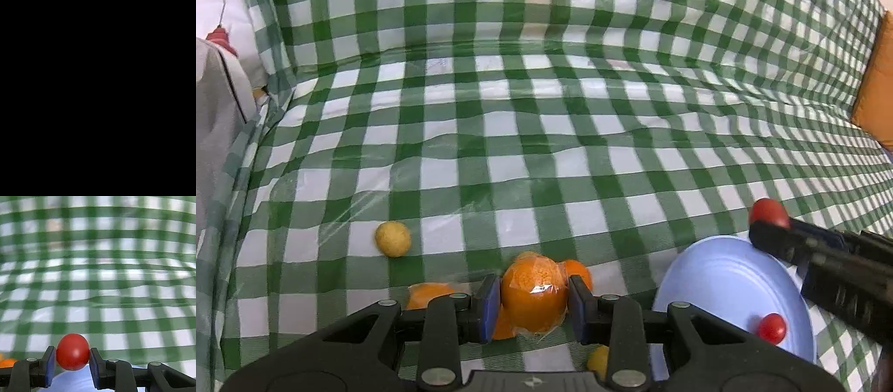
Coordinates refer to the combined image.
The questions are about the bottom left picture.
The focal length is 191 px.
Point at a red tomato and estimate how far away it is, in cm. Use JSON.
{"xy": [73, 352], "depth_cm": 13.5}
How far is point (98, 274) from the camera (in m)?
0.408
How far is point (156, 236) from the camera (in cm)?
43.0
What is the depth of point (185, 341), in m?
0.277
